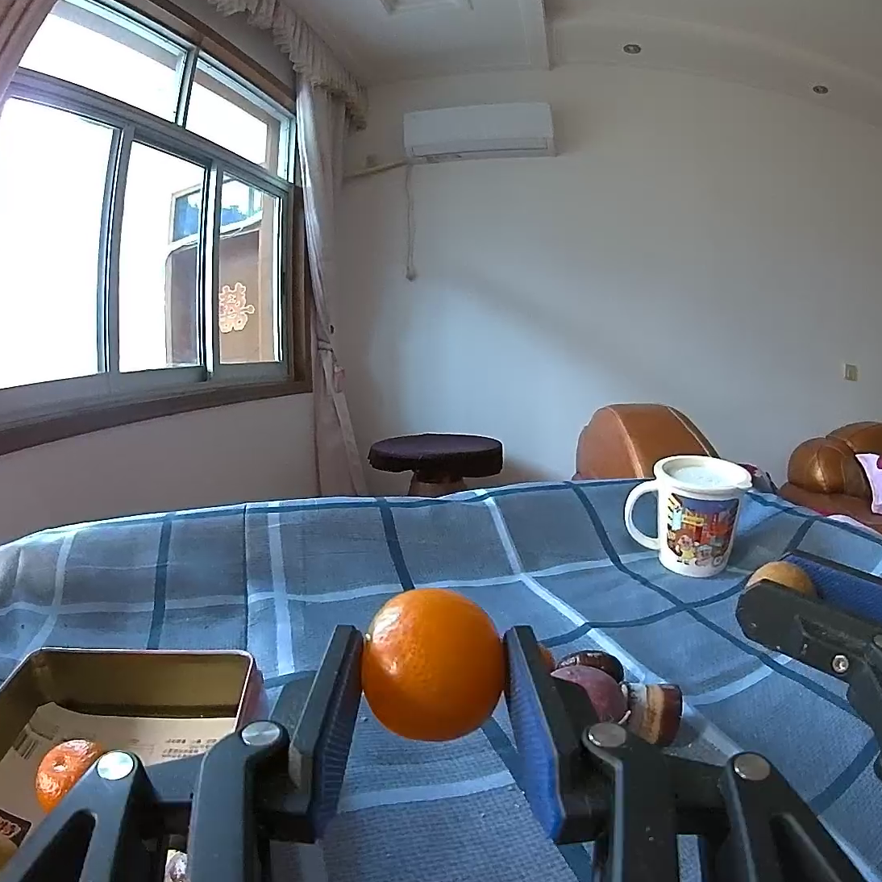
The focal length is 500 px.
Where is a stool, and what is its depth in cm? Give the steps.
Position in the image: (436, 452)
Opposite edges: (370, 465), (503, 465)
Apparent size = 503 - 370 = 133 px
True size ≈ 59.5 cm
Depth = focal length · true size / apparent size = 500 · 59.5 / 133 = 223.7 cm
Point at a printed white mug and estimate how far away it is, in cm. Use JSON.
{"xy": [698, 514], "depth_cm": 39.9}
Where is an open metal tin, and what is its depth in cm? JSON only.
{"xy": [142, 666], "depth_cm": 23.2}
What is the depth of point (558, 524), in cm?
47.9
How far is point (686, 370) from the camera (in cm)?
224.7
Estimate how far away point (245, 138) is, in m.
1.782
